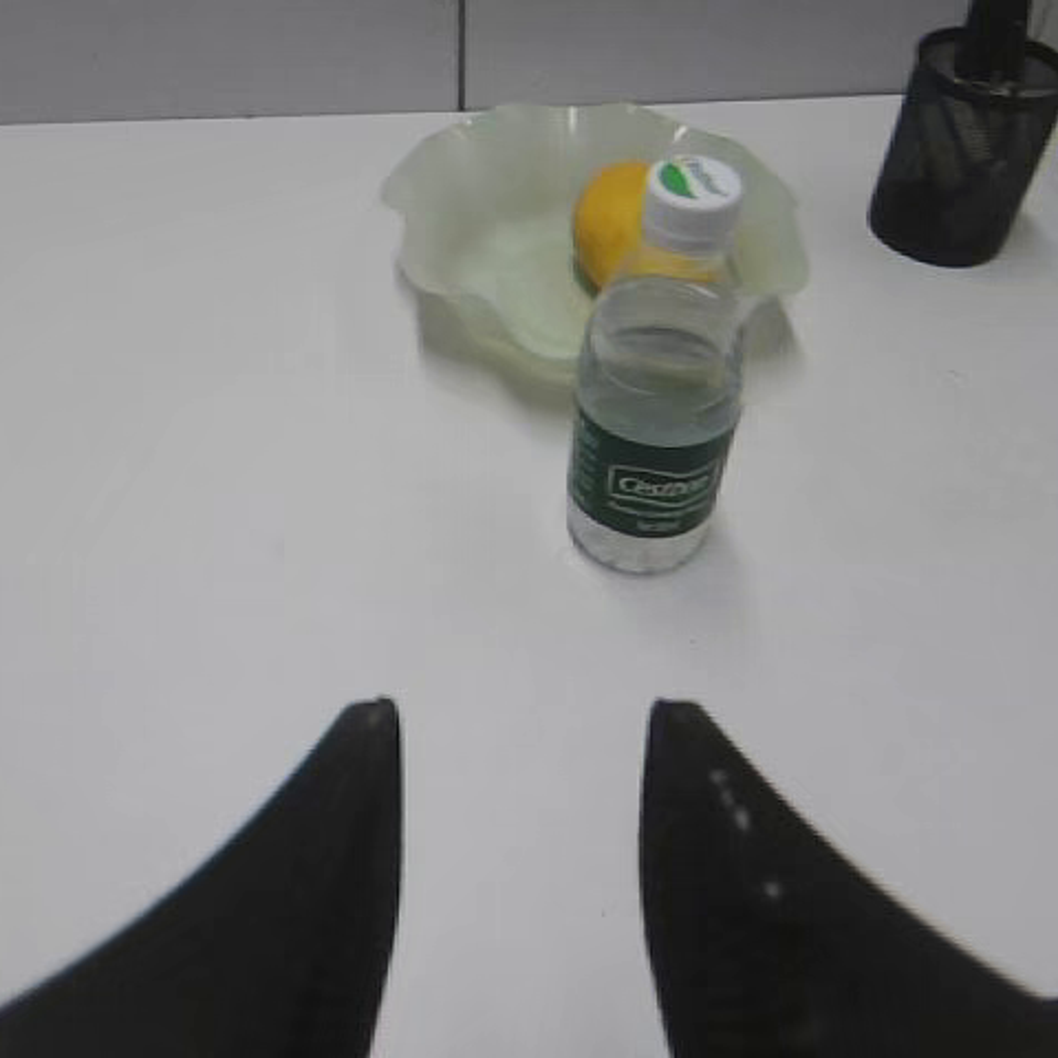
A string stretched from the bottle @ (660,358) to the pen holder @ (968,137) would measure 29.8 centimetres.
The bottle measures 5.7 centimetres across.
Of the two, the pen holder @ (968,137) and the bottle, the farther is the pen holder.
